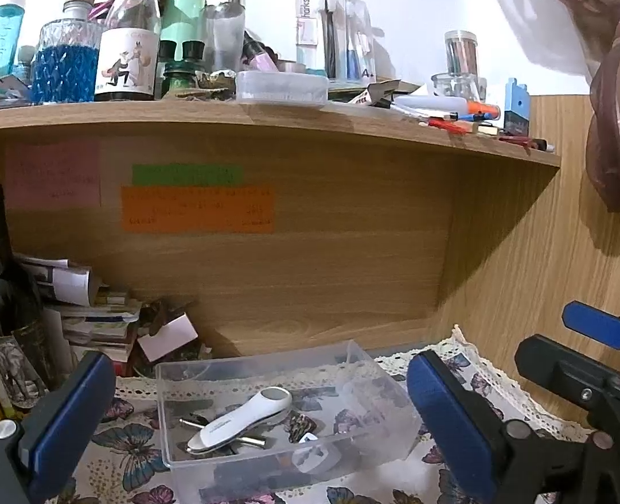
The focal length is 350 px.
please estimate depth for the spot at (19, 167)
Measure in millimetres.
337
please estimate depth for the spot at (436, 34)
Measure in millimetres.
509
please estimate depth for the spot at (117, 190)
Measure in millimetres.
400
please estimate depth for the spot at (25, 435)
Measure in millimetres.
54
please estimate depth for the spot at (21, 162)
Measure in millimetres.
337
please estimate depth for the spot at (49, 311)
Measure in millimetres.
284
